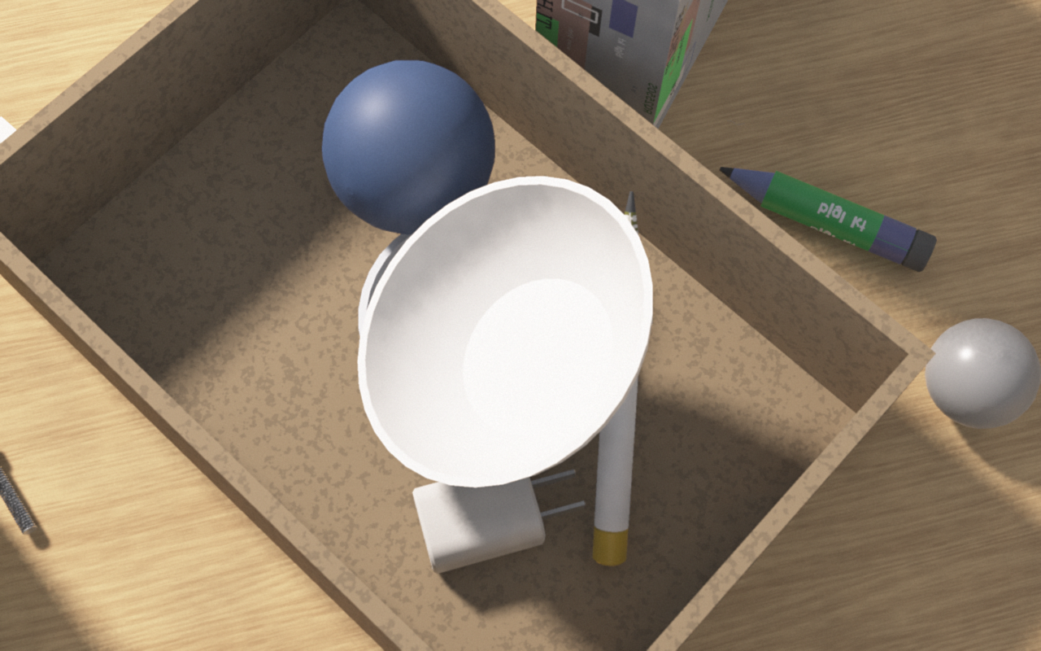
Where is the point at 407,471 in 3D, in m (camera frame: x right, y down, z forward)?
(-0.044, 0.057, 0.548)

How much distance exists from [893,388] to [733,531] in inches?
3.62

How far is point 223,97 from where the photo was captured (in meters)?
0.602

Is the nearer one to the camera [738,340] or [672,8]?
[672,8]

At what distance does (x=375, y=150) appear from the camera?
514 millimetres

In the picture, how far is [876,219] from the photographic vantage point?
1.890 ft

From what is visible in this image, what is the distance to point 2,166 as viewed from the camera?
1.687ft

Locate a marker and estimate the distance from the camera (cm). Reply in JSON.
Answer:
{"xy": [837, 216], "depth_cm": 57.7}

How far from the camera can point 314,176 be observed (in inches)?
23.36

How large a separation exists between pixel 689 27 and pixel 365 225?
0.154 m

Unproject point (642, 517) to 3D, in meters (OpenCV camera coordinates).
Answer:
(0.047, 0.074, 0.543)

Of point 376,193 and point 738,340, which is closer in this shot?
point 376,193

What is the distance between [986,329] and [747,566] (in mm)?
146

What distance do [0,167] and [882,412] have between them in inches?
12.89

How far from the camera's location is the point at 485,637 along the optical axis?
0.526m

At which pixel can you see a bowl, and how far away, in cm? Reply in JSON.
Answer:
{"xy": [506, 332], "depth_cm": 52.2}

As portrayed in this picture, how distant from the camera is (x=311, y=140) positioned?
60.0 centimetres

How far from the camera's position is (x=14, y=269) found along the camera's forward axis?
19.60 inches

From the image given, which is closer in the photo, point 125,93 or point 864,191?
point 125,93
